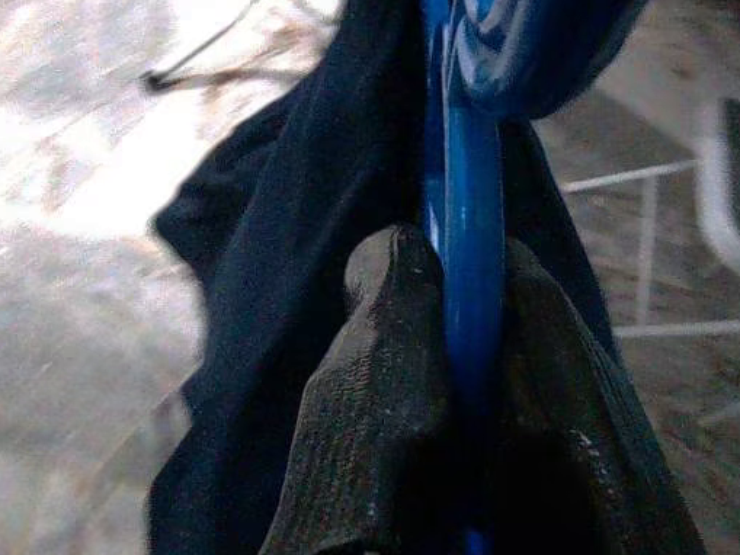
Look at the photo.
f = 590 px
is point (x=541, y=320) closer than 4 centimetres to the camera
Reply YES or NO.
NO
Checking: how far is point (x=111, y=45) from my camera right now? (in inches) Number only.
38.0
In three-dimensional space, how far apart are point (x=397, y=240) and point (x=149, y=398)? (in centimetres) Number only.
79.7
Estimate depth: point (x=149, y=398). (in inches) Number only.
31.7
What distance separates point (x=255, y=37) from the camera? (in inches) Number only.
43.0
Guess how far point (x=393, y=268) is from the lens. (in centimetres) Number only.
7.6
